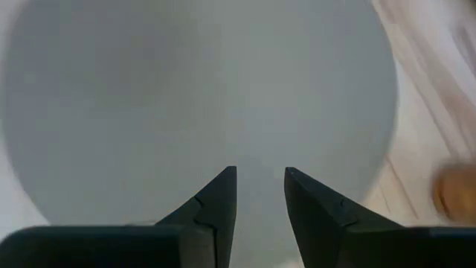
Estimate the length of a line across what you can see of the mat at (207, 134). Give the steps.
True size ≈ 36.6 cm
Edge pixels: (5, 134), (391, 134)
Apparent size = 391 - 5 = 386 px
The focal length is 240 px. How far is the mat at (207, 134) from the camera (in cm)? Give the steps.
Depth = focal length · true size / apparent size = 240 · 36.6 / 386 = 22.8 cm
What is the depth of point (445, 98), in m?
0.232
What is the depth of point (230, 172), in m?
0.099
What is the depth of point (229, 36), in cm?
26.3
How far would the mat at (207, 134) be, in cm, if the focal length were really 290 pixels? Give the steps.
Depth = focal length · true size / apparent size = 290 · 36.6 / 386 = 27.5 cm
